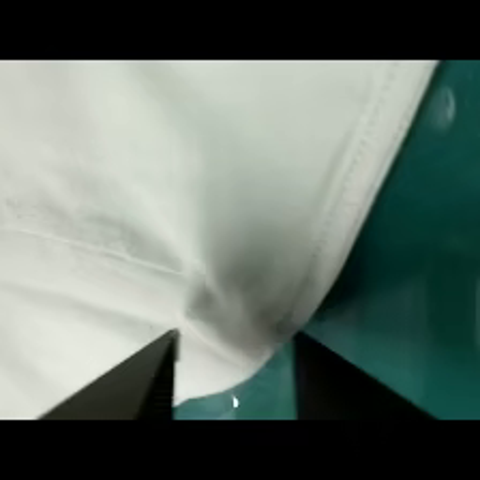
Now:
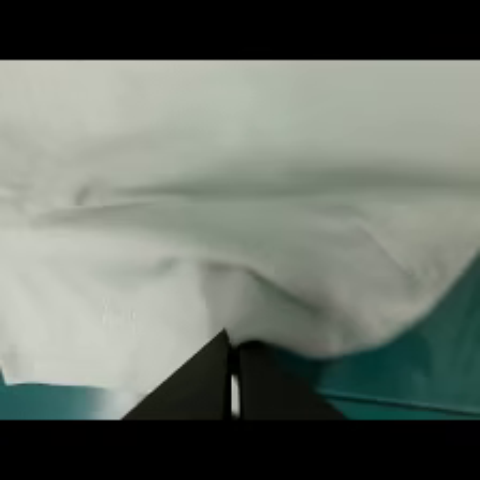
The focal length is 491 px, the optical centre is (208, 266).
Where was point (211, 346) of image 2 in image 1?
on the gripper
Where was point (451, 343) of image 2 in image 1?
out of view
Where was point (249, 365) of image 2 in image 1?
on the gripper
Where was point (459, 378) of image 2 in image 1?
out of view
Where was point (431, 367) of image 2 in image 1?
out of view
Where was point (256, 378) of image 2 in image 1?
on the gripper
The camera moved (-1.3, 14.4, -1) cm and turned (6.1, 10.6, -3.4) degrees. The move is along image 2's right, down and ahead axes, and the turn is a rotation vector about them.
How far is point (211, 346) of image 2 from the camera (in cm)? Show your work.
Same point in image 1: it moves with the camera, so can't triangulate
Depth ≈ 15.0 cm
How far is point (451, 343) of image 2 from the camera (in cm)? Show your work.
Same point in image 1: out of view, so can't triangulate
Depth ≈ 23.7 cm
